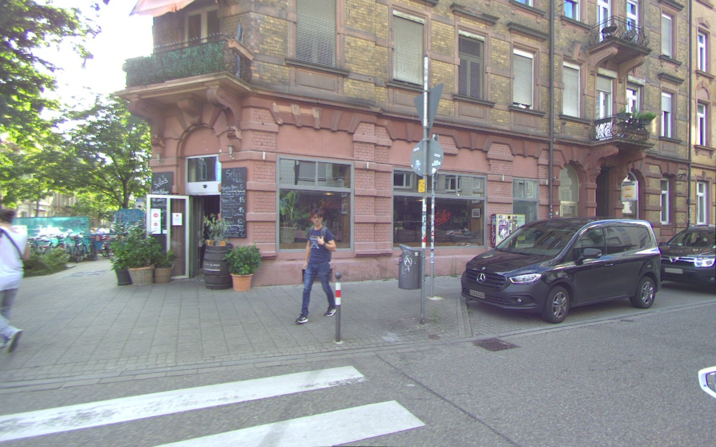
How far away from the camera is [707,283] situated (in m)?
9.97

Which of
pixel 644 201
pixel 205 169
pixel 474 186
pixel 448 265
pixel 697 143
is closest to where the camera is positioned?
pixel 448 265

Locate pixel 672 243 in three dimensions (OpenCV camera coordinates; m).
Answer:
(7.97, 0.43, 9.38)

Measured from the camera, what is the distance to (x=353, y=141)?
9811mm

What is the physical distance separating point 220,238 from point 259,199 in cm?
128

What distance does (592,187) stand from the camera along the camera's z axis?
15.4 m

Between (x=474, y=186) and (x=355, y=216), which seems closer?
(x=355, y=216)

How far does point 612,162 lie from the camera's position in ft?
48.3

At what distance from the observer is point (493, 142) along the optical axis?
12184 millimetres

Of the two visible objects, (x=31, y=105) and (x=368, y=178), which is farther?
(x=31, y=105)

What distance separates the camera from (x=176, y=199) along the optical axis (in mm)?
9451

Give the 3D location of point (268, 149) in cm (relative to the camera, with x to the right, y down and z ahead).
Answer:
(-221, -178, 884)

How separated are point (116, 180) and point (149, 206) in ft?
108

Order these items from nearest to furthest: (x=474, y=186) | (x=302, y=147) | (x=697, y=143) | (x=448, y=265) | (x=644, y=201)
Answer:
(x=302, y=147)
(x=448, y=265)
(x=474, y=186)
(x=644, y=201)
(x=697, y=143)

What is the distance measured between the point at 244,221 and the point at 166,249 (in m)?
2.16

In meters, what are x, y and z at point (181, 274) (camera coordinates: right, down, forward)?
(-4.56, 1.18, 9.32)

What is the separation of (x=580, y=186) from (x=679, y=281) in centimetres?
490

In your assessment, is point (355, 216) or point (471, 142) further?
point (471, 142)

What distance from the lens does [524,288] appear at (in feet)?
20.2

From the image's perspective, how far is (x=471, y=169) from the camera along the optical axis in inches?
463

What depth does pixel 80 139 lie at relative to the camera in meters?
30.7

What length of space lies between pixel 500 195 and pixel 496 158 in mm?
1205

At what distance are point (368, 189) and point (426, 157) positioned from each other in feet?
13.2
